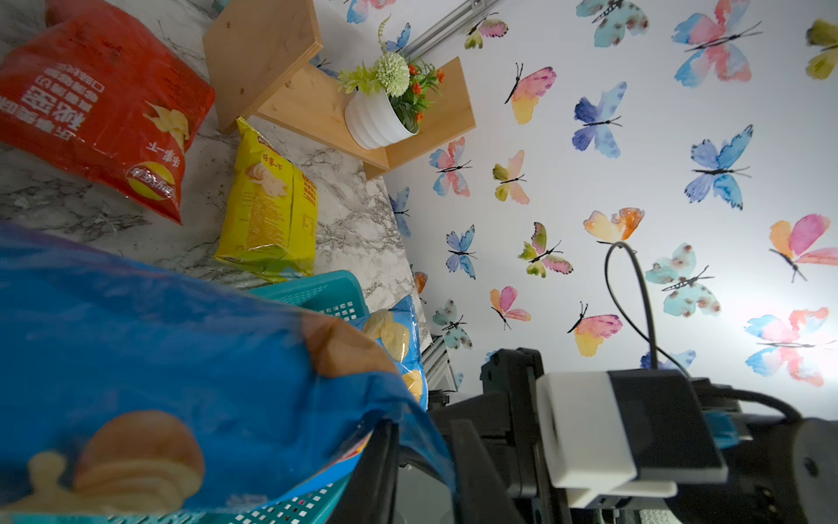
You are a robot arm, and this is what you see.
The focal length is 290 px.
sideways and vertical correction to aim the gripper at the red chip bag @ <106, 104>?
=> Left: 11.9 in, then up: 3.6 in.
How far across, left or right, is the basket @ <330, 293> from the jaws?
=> Left: 5.7 in.
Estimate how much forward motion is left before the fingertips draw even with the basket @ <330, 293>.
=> 13.1 in.
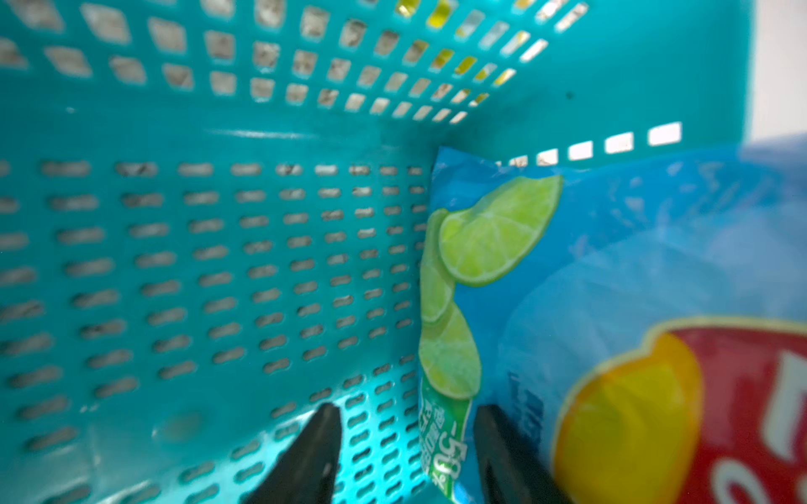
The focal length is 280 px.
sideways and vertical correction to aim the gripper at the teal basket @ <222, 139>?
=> Left: 2.5 in, then up: 3.1 in.
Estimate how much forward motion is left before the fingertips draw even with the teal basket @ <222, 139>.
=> 1.7 in.
